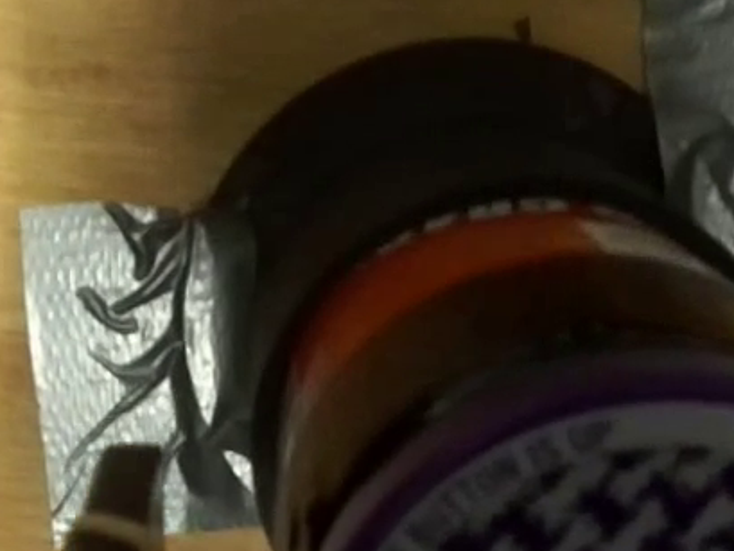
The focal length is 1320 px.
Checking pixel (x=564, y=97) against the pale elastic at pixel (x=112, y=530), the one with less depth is the pale elastic at pixel (x=112, y=530).
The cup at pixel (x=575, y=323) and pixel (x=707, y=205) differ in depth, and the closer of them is the cup at pixel (x=575, y=323).
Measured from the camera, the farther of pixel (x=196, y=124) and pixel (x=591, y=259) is pixel (x=196, y=124).
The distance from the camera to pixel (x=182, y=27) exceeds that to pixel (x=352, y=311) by 69 mm.
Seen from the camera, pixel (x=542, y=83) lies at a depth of 237 mm.
